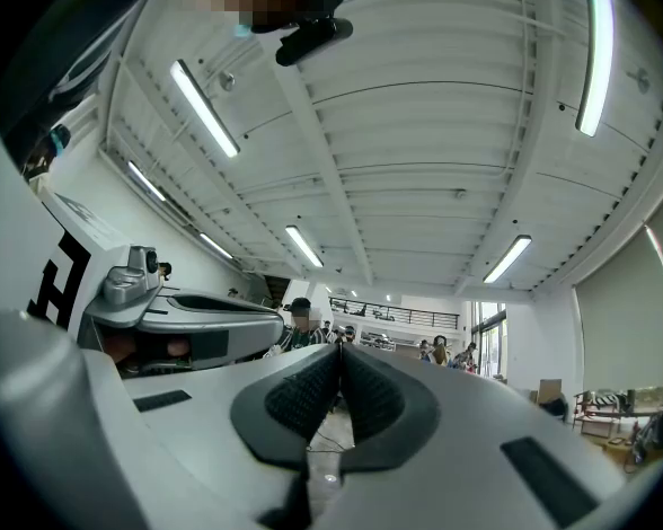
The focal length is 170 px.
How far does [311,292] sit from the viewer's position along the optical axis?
475.3 cm

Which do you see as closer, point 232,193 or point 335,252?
point 232,193

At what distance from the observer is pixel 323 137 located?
59.02 inches

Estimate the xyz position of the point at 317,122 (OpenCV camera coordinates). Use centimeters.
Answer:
(-15.6, -141.2, 137.4)

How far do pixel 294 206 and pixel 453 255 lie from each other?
2.851 m

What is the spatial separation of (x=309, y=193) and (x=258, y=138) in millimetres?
1001

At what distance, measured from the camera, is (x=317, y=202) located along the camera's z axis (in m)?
2.455

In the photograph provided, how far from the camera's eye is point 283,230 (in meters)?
3.438

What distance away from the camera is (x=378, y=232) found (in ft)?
8.718

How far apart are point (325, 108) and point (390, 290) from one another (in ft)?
12.593

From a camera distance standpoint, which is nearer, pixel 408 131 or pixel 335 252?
pixel 408 131

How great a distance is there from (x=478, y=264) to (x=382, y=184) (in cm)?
221.9

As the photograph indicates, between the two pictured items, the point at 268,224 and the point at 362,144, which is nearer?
the point at 362,144

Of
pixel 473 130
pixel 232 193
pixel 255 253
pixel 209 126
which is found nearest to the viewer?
pixel 473 130

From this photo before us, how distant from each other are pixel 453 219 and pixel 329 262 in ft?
9.328

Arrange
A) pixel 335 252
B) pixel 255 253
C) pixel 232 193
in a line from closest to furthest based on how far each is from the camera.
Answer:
1. pixel 232 193
2. pixel 335 252
3. pixel 255 253

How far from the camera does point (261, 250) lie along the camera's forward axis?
4714mm

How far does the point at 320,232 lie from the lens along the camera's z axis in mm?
3132

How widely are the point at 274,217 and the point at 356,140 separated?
2151mm

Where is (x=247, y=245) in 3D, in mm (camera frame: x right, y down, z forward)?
(-2440, -558, 4646)

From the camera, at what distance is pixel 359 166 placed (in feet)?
5.680

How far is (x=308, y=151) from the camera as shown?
1.744 m

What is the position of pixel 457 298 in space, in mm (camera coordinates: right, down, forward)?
(2922, 804, 3359)
